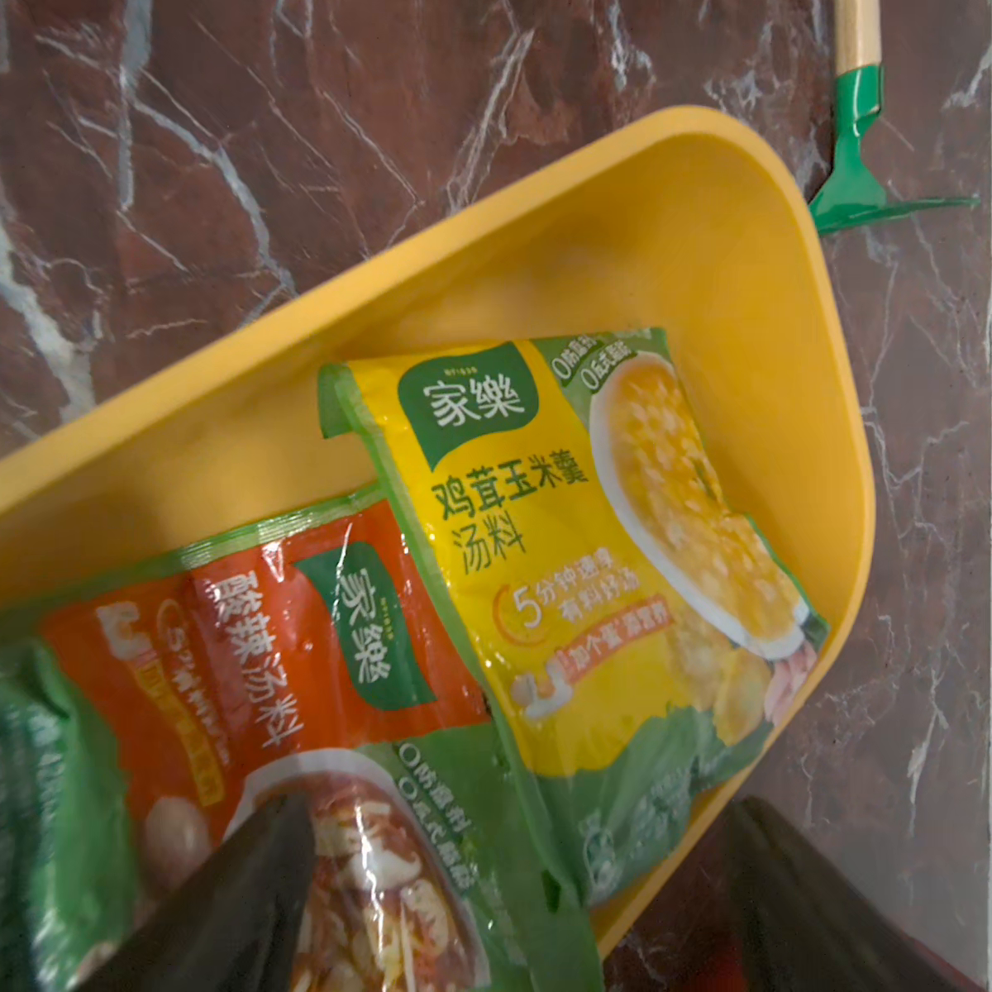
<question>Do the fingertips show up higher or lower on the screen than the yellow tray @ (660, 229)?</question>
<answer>lower</answer>
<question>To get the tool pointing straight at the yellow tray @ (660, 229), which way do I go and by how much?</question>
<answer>right 4.4 cm, up 8.1 cm</answer>
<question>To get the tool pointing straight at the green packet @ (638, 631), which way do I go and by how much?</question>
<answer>right 2.9 cm, up 0.3 cm</answer>
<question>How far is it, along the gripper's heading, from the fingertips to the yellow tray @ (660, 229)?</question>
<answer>~12.7 cm</answer>
